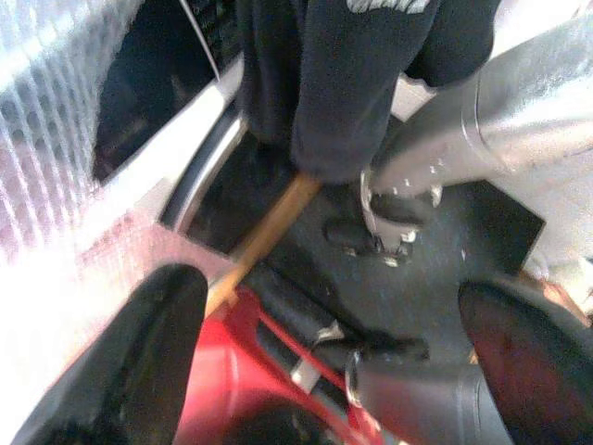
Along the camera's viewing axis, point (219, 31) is 0.255 m out.
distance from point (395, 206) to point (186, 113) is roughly 0.321 m
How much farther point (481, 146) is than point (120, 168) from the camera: 0.080 m.
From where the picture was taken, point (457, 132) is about 0.320 m away.
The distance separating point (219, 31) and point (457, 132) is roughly 0.207 m.
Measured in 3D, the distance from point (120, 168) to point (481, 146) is 0.274 m.
